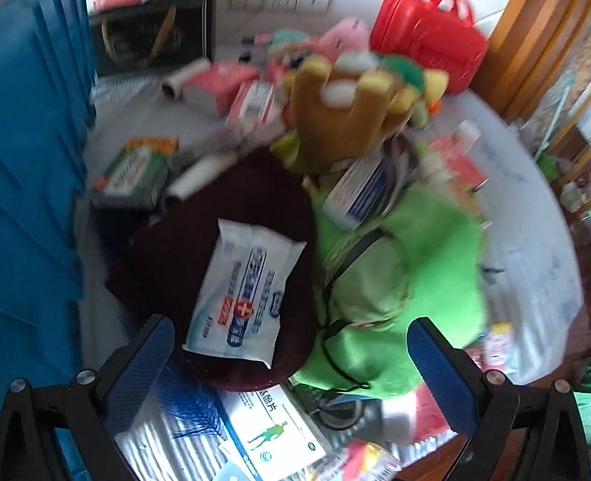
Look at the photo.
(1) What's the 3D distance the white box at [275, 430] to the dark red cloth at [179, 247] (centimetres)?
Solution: 16.9 centimeters
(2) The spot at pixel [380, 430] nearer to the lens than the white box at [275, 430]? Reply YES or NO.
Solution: NO
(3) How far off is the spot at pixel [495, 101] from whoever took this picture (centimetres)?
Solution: 79.5 centimeters
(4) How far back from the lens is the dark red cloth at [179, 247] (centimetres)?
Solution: 20.7 centimeters
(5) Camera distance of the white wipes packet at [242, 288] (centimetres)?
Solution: 21.0 centimeters
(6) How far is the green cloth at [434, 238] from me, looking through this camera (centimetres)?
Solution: 21.4 centimeters
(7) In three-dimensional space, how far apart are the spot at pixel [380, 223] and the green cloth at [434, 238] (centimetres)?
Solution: 5.1 centimeters
